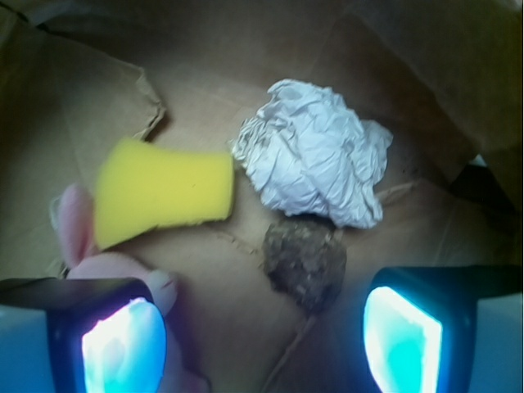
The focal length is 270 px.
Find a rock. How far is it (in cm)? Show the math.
Pixel: (304, 261)
Edges: (304, 219), (304, 309)
Span in pixels = 309 - 219 = 90 px
Physical span ≈ 3.4 cm
Depth = focal length × physical span / span in pixels = 270 × 3.4 / 90 = 10.2 cm
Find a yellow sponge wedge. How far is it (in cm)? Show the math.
Pixel: (151, 187)
Edges: (95, 194), (232, 194)
Span in pixels = 232 - 95 = 137 px
Physical span ≈ 5.3 cm
Depth = focal length × physical span / span in pixels = 270 × 5.3 / 137 = 10.4 cm
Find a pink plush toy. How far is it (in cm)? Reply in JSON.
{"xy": [84, 259], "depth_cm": 10.2}
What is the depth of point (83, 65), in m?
0.14
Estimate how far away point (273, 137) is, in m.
0.09
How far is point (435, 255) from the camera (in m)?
0.12
